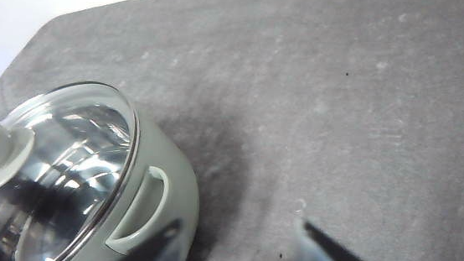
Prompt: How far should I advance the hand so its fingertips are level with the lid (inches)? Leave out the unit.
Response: 11.3

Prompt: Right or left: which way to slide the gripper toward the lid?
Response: left

